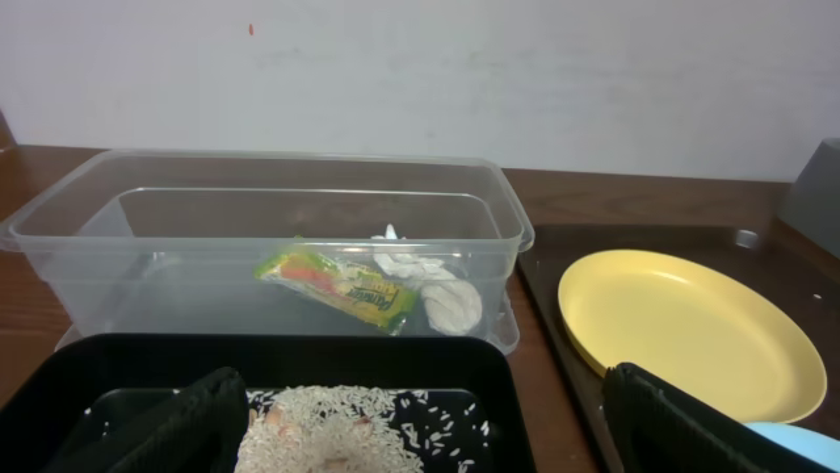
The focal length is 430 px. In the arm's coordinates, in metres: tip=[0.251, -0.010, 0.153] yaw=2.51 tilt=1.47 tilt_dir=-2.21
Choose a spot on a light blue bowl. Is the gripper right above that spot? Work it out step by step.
Light blue bowl: pixel (818, 447)
Spot straight below the gripper: below the image
Error right in the image: about 0.213 m
Error up in the image: about 0.066 m
Image right, in the arm's axes = (cos(yaw), sin(yaw)) = (cos(2.51), sin(2.51)) = (-0.807, 0.590)
Image up, in the arm's axes = (-sin(yaw), cos(yaw)) = (-0.590, -0.807)
Move = error right * image right + error up * image up = 0.213 * (-0.807, 0.590) + 0.066 * (-0.590, -0.807) = (-0.211, 0.072) m
Goal = tip + move = (0.251, -0.010) + (-0.211, 0.072) = (0.040, 0.062) m
Length of the move = sqrt((-0.211)^2 + 0.072^2) = 0.223 m
Lined up (within 0.02 m)? 0.223 >= 0.02, so no
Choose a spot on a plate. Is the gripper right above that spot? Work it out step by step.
Plate: pixel (663, 315)
Spot straight below the gripper: below the image
Error right in the image: about 0.215 m
Error up in the image: about 0.206 m
Image right, in the arm's axes = (cos(yaw), sin(yaw)) = (cos(2.51), sin(2.51)) = (-0.807, 0.590)
Image up, in the arm's axes = (-sin(yaw), cos(yaw)) = (-0.590, -0.807)
Move = error right * image right + error up * image up = 0.215 * (-0.807, 0.590) + 0.206 * (-0.590, -0.807) = (-0.295, -0.039) m
Goal = tip + move = (0.251, -0.010) + (-0.295, -0.039) = (-0.044, -0.049) m
Length of the move = sqrt((-0.295)^2 + (-0.039)^2) = 0.298 m
Lined up (within 0.02 m)? 0.298 >= 0.02, so no
